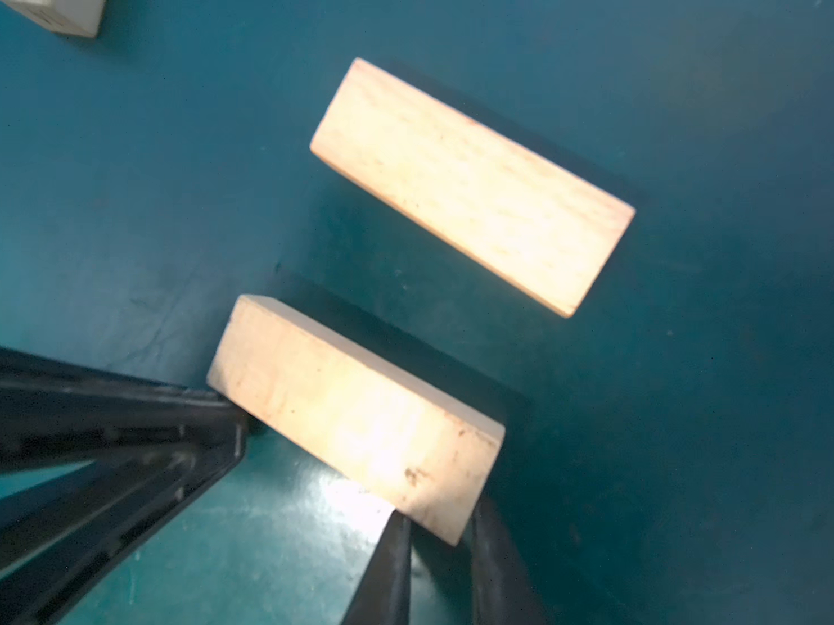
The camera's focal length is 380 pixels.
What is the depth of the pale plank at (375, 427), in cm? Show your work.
Actual size ≈ 7.6 cm
Edges: (220, 341), (482, 487)
Size in the image = √((482 − 220)² + (487 − 341)²) = 300 px
Distance = focal length × actual size / size in the image = 380 × 7.6 / 300 = 9.6 cm
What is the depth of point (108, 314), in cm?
13.0
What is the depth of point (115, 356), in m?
0.128
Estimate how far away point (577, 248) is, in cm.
8.2
